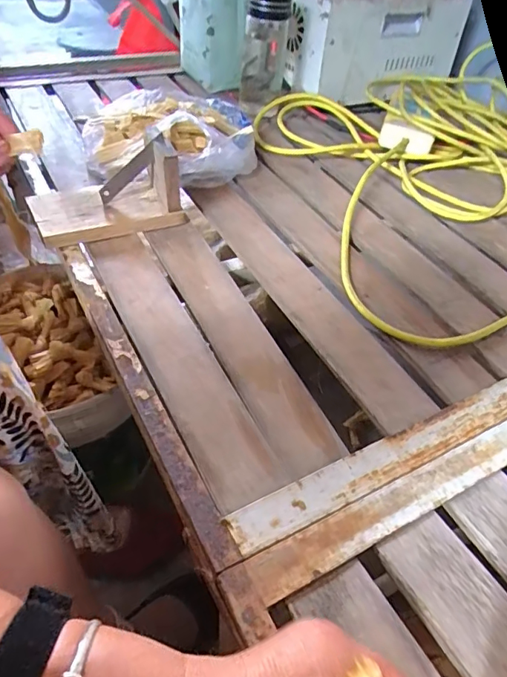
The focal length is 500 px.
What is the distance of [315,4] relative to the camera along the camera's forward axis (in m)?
0.791

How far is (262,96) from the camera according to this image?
83.9 centimetres

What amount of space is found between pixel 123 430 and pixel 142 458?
0.243 feet

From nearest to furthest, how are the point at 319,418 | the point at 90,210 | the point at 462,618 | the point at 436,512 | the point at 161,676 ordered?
the point at 161,676 → the point at 462,618 → the point at 436,512 → the point at 319,418 → the point at 90,210

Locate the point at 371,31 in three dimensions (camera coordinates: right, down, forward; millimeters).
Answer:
(194, -504, 818)

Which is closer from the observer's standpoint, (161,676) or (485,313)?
(161,676)

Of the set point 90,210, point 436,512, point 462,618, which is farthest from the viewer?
point 90,210

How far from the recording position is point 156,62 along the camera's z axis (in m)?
0.949

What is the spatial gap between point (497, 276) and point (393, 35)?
0.513 m

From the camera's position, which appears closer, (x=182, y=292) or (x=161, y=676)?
(x=161, y=676)

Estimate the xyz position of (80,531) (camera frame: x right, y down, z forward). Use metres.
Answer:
(-0.178, 0.199, 0.530)

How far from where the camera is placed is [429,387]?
0.471 meters

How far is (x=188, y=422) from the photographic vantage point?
42.2cm

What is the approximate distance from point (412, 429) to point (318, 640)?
0.722 ft

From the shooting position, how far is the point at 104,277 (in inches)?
20.81

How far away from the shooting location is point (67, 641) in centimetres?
22.0

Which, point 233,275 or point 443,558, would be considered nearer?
point 443,558

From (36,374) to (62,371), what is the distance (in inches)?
1.05

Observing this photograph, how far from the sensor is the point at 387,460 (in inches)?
15.87

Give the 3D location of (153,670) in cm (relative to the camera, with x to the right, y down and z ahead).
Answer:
(-4.2, 14.0, 21.6)

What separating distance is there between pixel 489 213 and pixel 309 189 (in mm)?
245

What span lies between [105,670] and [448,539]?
247 mm

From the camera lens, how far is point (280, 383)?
0.459 m
